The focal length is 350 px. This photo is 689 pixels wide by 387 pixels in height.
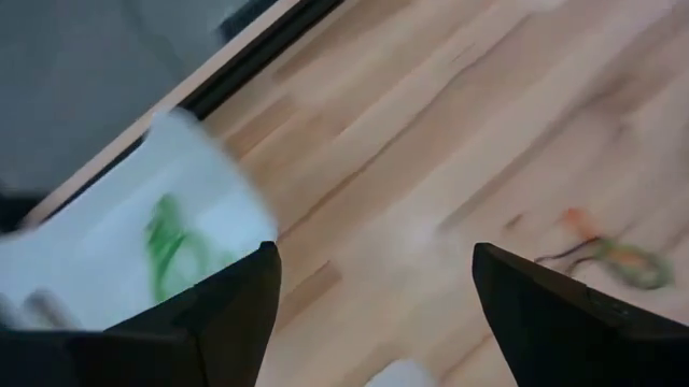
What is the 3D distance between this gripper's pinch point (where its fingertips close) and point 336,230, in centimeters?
23.8

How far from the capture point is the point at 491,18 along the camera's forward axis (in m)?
0.343

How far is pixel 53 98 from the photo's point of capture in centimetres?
116.5

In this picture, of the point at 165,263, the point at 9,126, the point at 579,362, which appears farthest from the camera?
the point at 9,126

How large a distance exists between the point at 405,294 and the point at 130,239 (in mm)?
278

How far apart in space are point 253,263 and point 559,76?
0.374 meters

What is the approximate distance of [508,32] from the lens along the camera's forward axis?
344 mm

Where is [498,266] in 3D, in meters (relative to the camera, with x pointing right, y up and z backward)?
(0.040, -0.018, -0.091)

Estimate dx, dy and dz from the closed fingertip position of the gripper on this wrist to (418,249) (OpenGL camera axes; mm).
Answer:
(60, -34, -237)

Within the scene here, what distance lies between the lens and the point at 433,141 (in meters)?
0.345

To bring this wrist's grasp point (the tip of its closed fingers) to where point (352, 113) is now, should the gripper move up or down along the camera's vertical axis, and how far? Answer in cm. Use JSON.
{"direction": "up", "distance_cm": 10.1}

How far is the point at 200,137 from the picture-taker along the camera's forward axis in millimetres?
340

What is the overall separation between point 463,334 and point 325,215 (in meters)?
0.183

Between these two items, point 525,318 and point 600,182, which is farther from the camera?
point 600,182

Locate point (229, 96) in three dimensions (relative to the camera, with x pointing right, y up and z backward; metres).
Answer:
(-0.115, 0.098, -0.339)

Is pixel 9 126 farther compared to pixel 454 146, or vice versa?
pixel 9 126

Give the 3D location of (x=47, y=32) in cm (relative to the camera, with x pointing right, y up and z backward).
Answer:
(-98.8, 54.2, -113.8)

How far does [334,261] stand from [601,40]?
34.7cm

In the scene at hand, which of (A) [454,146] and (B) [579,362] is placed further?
(A) [454,146]

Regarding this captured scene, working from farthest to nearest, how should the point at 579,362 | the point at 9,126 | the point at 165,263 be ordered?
the point at 9,126 > the point at 165,263 > the point at 579,362

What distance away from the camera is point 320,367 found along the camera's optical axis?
349mm

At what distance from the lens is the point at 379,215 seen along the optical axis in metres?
0.346

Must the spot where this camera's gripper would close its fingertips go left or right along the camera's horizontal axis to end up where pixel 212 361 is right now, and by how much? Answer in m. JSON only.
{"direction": "left", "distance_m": 0.035}

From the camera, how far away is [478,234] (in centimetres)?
34.6

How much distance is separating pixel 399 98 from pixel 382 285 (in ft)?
0.611

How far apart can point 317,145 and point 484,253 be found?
26.3 centimetres

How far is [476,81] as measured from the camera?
1.128 ft
